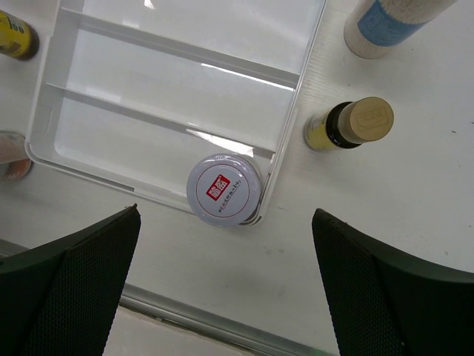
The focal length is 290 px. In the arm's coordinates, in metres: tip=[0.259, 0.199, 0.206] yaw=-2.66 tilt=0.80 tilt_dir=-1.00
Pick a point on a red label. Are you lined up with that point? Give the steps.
Red label: pixel (221, 183)
Spot straight below the gripper: (239, 193)
Gap right in the image ≈ -0.015 m
Gap up in the image ≈ 0.008 m
Image right, in the arm's axes = (cos(yaw), sin(yaw)) = (cos(-2.66), sin(-2.66)) = (-0.886, -0.463)
Image up, in the arm's axes = (-sin(yaw), cos(yaw)) = (0.463, -0.886)
Move = gap right · image right + gap up · image up = -0.015 · (-0.886, -0.463) + 0.008 · (0.463, -0.886) = (0.017, 0.000) m
Target = tip + move = (0.259, 0.199) + (0.017, 0.000) = (0.276, 0.199) m
Distance to move = √(0.017² + 0.000²) = 0.017 m
Lined up (within 0.02 m)? 0.017 < 0.02, so yes
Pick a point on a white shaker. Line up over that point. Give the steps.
White shaker: pixel (379, 25)
Spot straight below the gripper: (239, 193)
Gap right in the image ≈ 0.117 m
Gap up in the image ≈ 0.142 m
Image right, in the arm's axes = (cos(yaw), sin(yaw)) = (cos(-2.66), sin(-2.66)) = (-0.886, -0.463)
Image up, in the arm's axes = (-sin(yaw), cos(yaw)) = (0.463, -0.886)
Move = gap right · image right + gap up · image up = 0.117 · (-0.886, -0.463) + 0.142 · (0.463, -0.886) = (-0.038, -0.180) m
Target = tip + move = (0.259, 0.199) + (-0.038, -0.180) = (0.221, 0.019) m
Distance to move = √((-0.038)² + (-0.180)²) = 0.184 m
Lined up already (within 0.02 m)? 0.184 ≥ 0.02, so no
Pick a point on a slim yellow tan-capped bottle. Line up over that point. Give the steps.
Slim yellow tan-capped bottle: pixel (18, 37)
Spot straight below the gripper: (239, 193)
Gap right in the image ≈ -0.249 m
Gap up in the image ≈ 0.157 m
Image right, in the arm's axes = (cos(yaw), sin(yaw)) = (cos(-2.66), sin(-2.66)) = (-0.886, -0.463)
Image up, in the arm's axes = (-sin(yaw), cos(yaw)) = (0.463, -0.886)
Move = gap right · image right + gap up · image up = -0.249 · (-0.886, -0.463) + 0.157 · (0.463, -0.886) = (0.293, -0.024) m
Target = tip + move = (0.259, 0.199) + (0.293, -0.024) = (0.552, 0.175) m
Distance to move = √(0.293² + (-0.024)²) = 0.294 m
Lined up already (within 0.02 m)? 0.294 ≥ 0.02, so no
